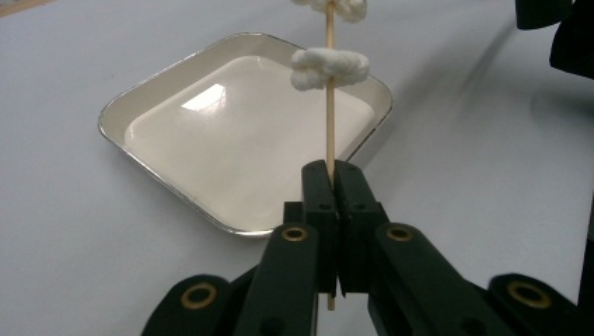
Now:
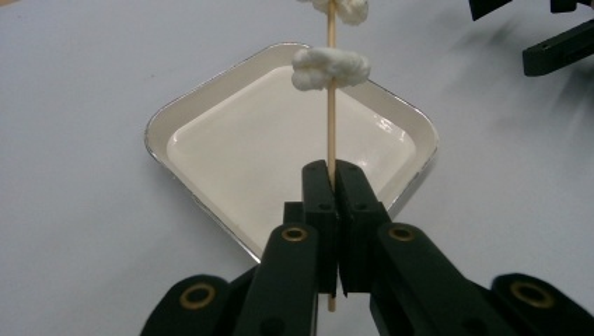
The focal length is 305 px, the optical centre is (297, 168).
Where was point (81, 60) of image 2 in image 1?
[42, 69]
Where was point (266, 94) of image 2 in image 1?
[226, 81]
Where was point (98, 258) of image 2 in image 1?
[49, 242]
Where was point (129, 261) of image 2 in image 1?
[82, 242]
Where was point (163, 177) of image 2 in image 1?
[120, 162]
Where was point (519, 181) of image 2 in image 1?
[480, 134]
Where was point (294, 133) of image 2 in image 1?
[254, 112]
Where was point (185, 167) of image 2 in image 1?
[143, 151]
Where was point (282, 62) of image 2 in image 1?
[242, 52]
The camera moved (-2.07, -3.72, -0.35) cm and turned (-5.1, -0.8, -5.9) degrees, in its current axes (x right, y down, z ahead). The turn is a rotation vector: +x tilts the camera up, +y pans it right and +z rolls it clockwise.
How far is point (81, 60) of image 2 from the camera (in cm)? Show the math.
Same point in image 1: (42, 69)
Lens distortion: small
Without the rotation = (42, 69) rotated by (5.1, 0.8, 5.9) degrees = (53, 13)
Shift in y = 13 - 60 = -47 px
Pixels from centre = 13 - 168 = -155 px
Depth = (focal length * move down - pixels from centre * move ahead) / shift = (305 * (-3.72) - (-155) * (-0.35)) / (-47) = (-1134.6 - 54.25) / (-47) = -1188.85 / (-47) = 25.3 cm
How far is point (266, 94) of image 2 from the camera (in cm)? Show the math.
Same point in image 1: (226, 81)
Lens distortion: small
Without the rotation = (226, 81) rotated by (5.1, 0.8, 5.9) degrees = (239, 44)
Shift in y = 44 - 94 = -50 px
Pixels from centre = 44 - 168 = -124 px
Depth = (focal length * move down - pixels from centre * move ahead) / shift = (305 * (-3.72) - (-124) * (-0.35)) / (-50) = (-1134.6 - 43.4) / (-50) = -1178 / (-50) = 23.6 cm
